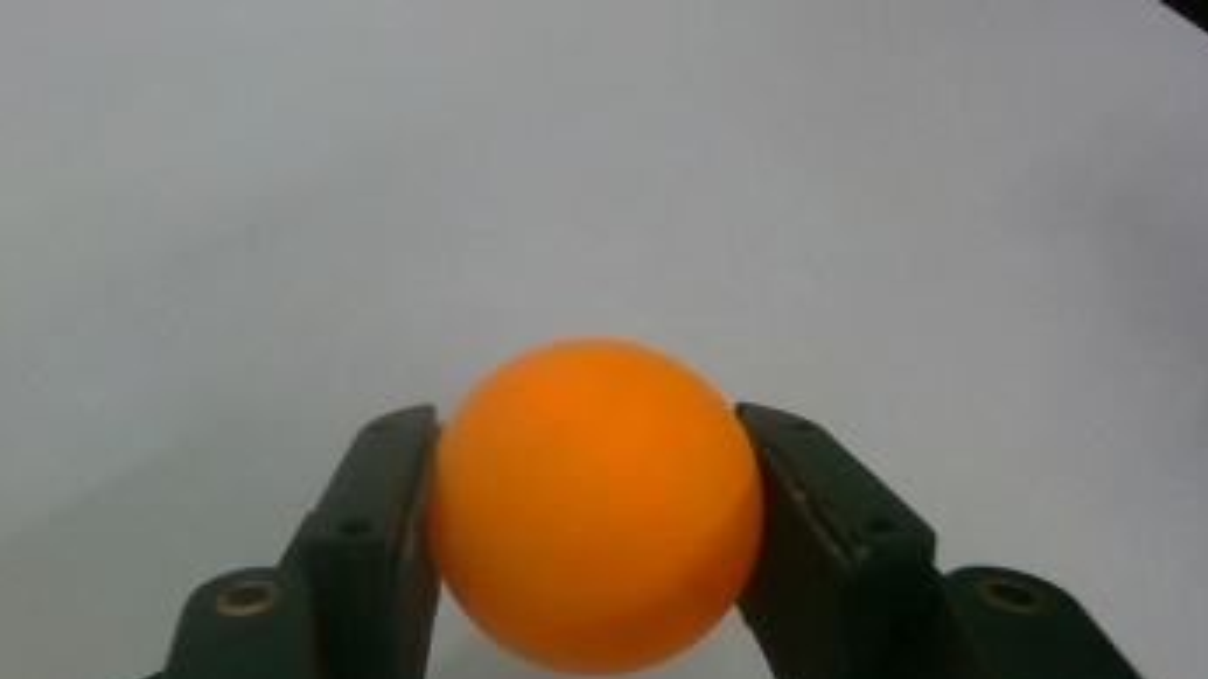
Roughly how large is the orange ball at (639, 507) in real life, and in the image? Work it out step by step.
Real span ≈ 3.5 cm
Opposite edges: (428, 507), (761, 507)
Apparent span = 761 - 428 = 333 px
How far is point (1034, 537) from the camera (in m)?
0.202
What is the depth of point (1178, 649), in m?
0.196
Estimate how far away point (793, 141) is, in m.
0.260
